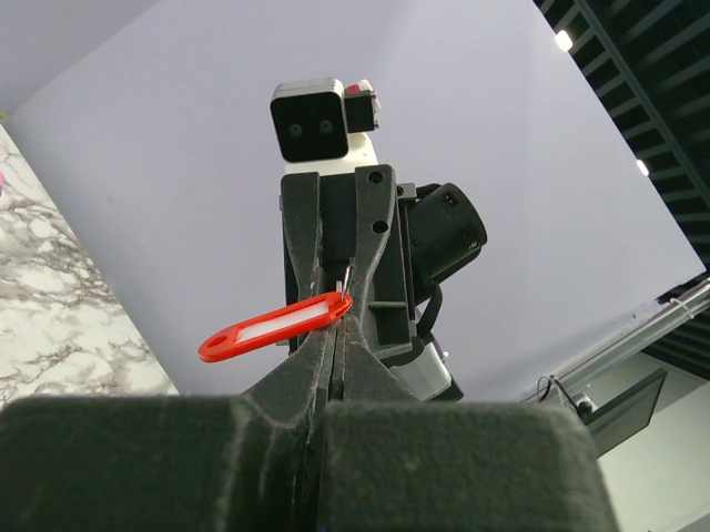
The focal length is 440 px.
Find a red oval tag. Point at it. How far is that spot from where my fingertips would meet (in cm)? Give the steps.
Where the fingertips would meet: pixel (339, 326), depth ≈ 14.9 cm
Red oval tag: pixel (272, 329), depth ≈ 12.4 cm
Forward = object depth - fingertip depth = 12.4 - 14.9 = -2.5 cm
Right of the fingertips ≈ -1.8 cm
Down from the fingertips ≈ -0.2 cm
Distance = √(forward² + right² + down²) = √((-2.5)² + (-1.8)² + (-0.2)²) = 3.1 cm
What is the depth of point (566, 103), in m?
0.798
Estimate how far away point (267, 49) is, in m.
0.830
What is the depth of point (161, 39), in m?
0.840
